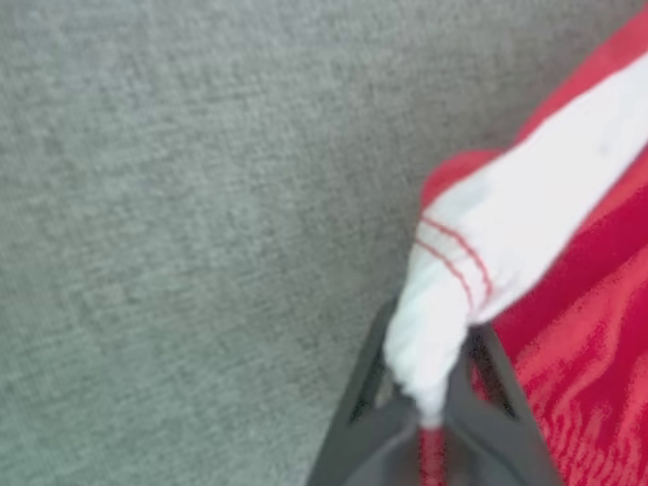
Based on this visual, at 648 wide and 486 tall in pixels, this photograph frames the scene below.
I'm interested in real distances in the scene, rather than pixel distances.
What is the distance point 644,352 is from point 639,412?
13 mm

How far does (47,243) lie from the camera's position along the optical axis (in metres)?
0.095

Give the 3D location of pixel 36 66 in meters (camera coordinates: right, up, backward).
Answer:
(-0.038, 0.024, -0.096)

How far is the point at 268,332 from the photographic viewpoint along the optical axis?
4.23 inches

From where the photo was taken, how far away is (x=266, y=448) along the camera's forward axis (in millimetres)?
106

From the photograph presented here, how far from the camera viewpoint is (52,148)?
96 mm

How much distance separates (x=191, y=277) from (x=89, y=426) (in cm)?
2.5

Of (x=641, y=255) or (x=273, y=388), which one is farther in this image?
(x=641, y=255)

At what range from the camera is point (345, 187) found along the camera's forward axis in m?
0.114

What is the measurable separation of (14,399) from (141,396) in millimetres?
16

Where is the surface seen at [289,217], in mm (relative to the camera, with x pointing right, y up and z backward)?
(-5, 4, -110)

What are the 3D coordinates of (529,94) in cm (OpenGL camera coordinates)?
(4.2, 3.1, -13.4)

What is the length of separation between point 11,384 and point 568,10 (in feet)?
0.413

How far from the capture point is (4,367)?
92 millimetres

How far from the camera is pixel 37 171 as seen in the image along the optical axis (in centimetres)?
9.5

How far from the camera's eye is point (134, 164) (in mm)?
100

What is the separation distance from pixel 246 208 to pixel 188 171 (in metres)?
0.010

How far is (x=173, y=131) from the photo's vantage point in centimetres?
10.3

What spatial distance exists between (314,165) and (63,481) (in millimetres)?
59
